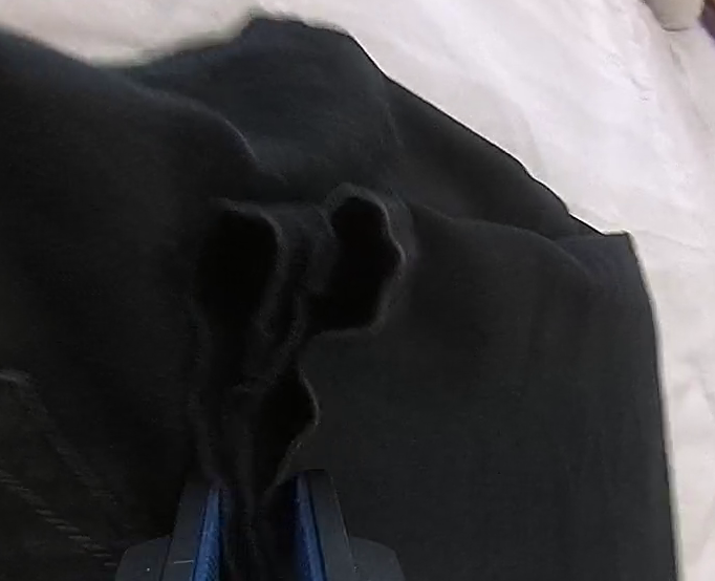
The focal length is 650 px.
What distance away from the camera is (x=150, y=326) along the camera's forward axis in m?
0.13

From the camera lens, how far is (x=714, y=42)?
1316mm

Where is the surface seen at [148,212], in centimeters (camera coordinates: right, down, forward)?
(-4.3, -1.7, 13.0)

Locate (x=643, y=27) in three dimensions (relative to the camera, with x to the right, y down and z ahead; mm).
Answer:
(473, -426, 921)

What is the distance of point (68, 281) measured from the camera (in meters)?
0.12

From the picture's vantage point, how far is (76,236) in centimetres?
12.1

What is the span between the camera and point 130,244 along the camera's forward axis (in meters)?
0.13

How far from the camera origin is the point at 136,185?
0.422 ft

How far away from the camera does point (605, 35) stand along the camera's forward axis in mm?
683

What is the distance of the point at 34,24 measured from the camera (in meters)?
0.16

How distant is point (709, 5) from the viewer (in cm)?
135.7
